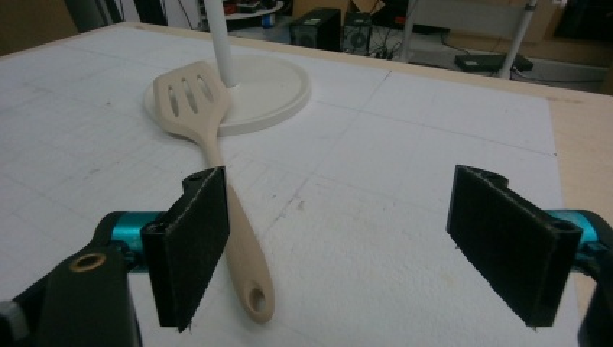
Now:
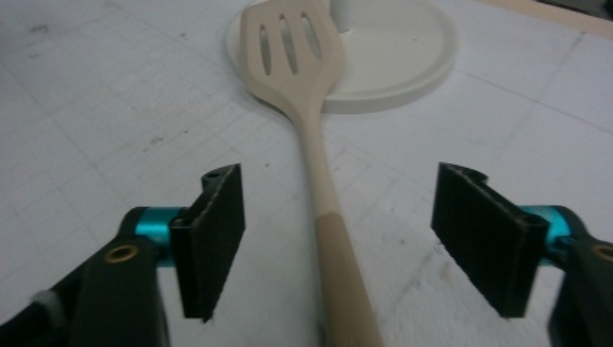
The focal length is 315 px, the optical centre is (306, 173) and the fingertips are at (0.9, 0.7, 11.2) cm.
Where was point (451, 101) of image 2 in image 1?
[308, 118]
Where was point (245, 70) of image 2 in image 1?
[159, 116]
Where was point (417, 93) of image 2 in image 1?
[283, 115]
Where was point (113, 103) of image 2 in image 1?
[53, 154]
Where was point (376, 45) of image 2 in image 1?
[254, 92]
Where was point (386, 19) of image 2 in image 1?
[261, 76]
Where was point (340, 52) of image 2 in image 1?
[227, 96]
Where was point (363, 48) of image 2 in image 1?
[245, 94]
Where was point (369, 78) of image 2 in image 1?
[249, 111]
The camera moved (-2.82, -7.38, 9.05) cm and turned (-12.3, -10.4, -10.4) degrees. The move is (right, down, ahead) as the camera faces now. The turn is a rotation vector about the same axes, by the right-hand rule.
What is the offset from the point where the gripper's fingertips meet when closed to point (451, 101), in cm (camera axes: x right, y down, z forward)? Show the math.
Same point in image 1: (308, 118)
Lens distortion: small
Corrected for the turn = (308, 118) rotated by (12.3, 10.4, 10.4) degrees = (385, 49)
Disparity in x = 385 - 451 = -66 px
Pixels from centre = 385 - 306 = 79 px
Depth = (focal length × move right - pixels from centre × move ahead) / disparity = (315 × (-2.82) - 79 × 9.05) / (-66) = (-888.3 - 714.95) / (-66) = -1603.25 / (-66) = 24.3 cm
Right of the camera ≈ 11.3 cm
Down from the camera ≈ -5.5 cm
From the fingertips = (right, down, depth) - fingertips = (11.3, -5.5, 24.3) - (0.9, 0.7, 11.2) = (10.4, -6.2, 13.1) cm
Between the fingers? no
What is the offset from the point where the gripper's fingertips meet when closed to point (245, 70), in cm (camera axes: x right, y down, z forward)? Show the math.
Same point in image 1: (159, 116)
Lens distortion: small
Corrected for the turn = (159, 116) rotated by (12.3, 10.4, 10.4) degrees = (235, 27)
Disparity in y = 27 - 70 = -43 px
Pixels from centre = 27 - 173 = -146 px
Depth = (focal length × move down - pixels from centre × move ahead) / disparity = (315 × (-7.38) - (-146) × 9.05) / (-43) = (-2324.7 - (-1321.3)) / (-43) = -1003.4 / (-43) = 23.3 cm
Right of the camera = (x - centre x) × depth / focal length = (245 - 306) × 23.3 / 315 = -4.5 cm
Down from the camera = (y - centre y) × depth / focal length = (70 - 173) × 23.3 / 315 = -7.6 cm
From the fingertips = (right, down, depth) - fingertips = (-4.5, -7.6, 23.3) - (0.9, 0.7, 11.2) = (-5.4, -8.3, 12.1) cm
Between the fingers? no
